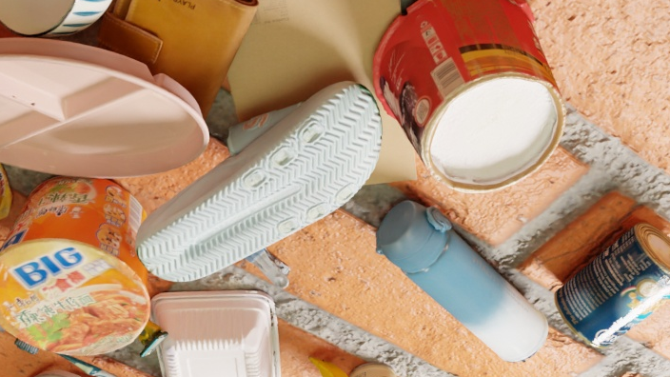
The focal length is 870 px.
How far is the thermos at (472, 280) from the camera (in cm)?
86.0
